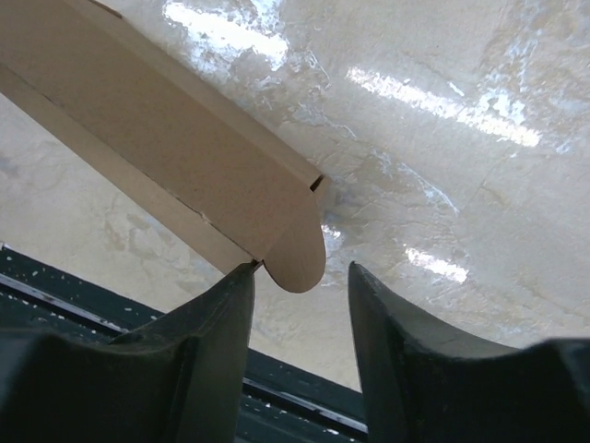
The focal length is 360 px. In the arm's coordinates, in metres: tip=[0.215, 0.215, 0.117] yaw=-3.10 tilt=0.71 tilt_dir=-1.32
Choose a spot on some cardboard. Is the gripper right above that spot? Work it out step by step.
Cardboard: at (179, 148)
Going straight down, the gripper lands at: (327, 224)
Offset right in the picture ≈ -0.050 m
Offset up in the picture ≈ 0.049 m
Picture right, in the arm's axes = (cos(yaw), sin(yaw)) = (cos(-3.10), sin(-3.10)) = (-0.999, -0.042)
Picture up, in the arm's axes = (-sin(yaw), cos(yaw)) = (0.042, -0.999)
Move = offset right × picture right + offset up × picture up = -0.050 × (-0.999, -0.042) + 0.049 × (0.042, -0.999) = (0.052, -0.047) m
Target = tip + move = (0.215, 0.215) + (0.052, -0.047) = (0.267, 0.168) m
Distance to move = √(0.052² + (-0.047)²) = 0.070 m
Lined up (within 0.02 m)? 0.070 ≥ 0.02, so no
